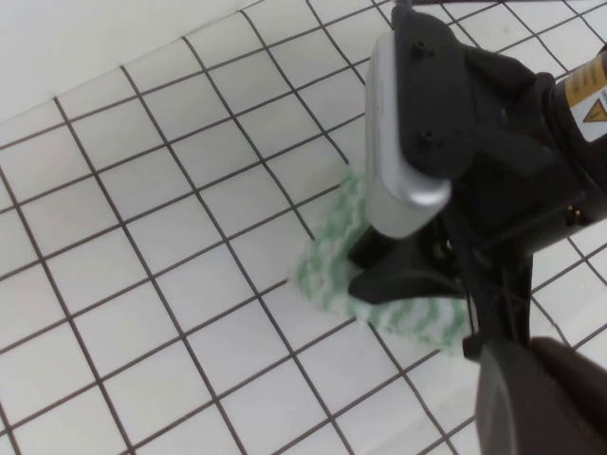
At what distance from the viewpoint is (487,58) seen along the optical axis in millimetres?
227

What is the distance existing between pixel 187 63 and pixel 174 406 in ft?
0.766

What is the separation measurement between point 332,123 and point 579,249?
17.9 cm

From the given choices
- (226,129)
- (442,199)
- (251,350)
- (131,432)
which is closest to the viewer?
(442,199)

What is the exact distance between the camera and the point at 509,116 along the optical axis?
0.225 m

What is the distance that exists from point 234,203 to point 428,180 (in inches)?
7.86

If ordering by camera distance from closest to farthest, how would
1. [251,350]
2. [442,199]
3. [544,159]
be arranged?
[442,199]
[544,159]
[251,350]

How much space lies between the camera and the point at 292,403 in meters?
0.310

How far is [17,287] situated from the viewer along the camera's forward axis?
1.066ft

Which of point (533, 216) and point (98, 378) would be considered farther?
point (98, 378)

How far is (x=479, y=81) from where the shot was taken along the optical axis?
227 millimetres

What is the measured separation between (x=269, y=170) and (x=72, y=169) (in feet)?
0.403

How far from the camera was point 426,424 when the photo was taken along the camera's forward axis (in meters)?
0.312

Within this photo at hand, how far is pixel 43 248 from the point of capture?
33.6 cm

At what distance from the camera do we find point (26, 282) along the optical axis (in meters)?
0.327

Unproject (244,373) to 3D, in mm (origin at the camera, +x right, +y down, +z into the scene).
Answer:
(-31, 75, 315)

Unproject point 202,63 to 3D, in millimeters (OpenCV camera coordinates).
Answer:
(-69, -122, 405)

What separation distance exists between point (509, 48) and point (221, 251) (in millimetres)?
271

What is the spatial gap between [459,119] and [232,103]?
23.2 centimetres

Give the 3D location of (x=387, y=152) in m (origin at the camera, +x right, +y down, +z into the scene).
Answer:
(0.027, -0.026, 0.178)

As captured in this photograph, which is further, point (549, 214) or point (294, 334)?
point (294, 334)

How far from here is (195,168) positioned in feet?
1.208
